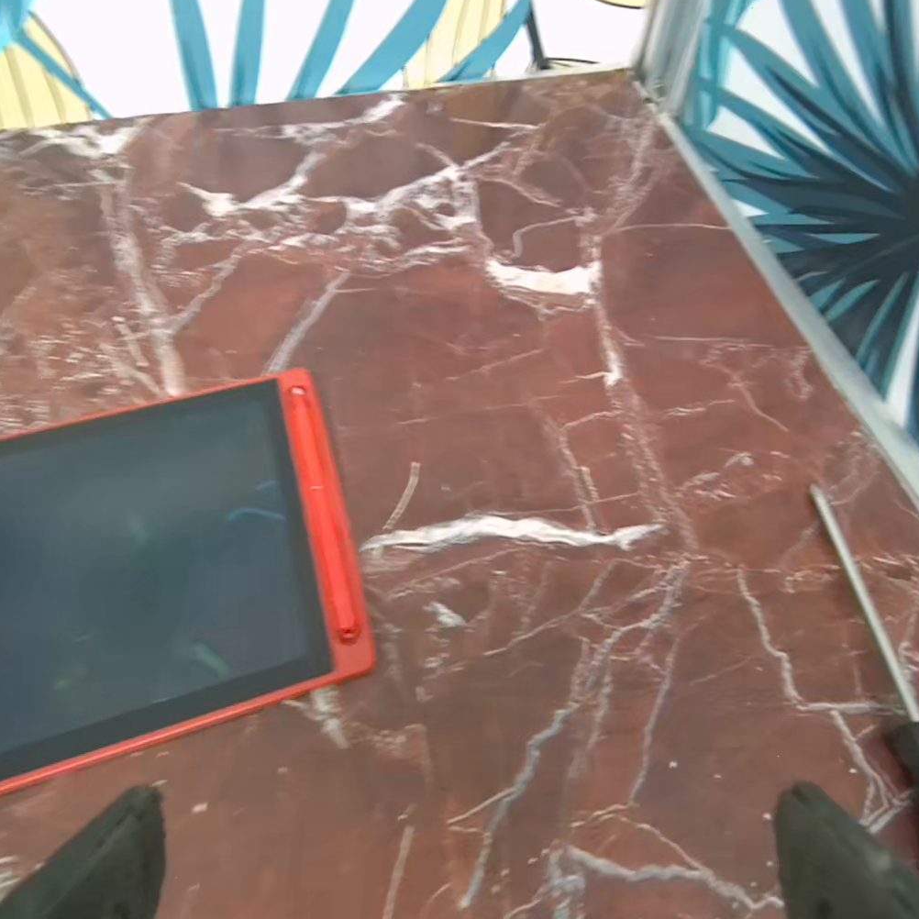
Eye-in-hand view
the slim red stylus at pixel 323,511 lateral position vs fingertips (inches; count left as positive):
2.5
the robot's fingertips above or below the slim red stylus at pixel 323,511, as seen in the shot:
below
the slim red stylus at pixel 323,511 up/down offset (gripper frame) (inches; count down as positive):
2.0
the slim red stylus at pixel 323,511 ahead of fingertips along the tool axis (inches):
6.7
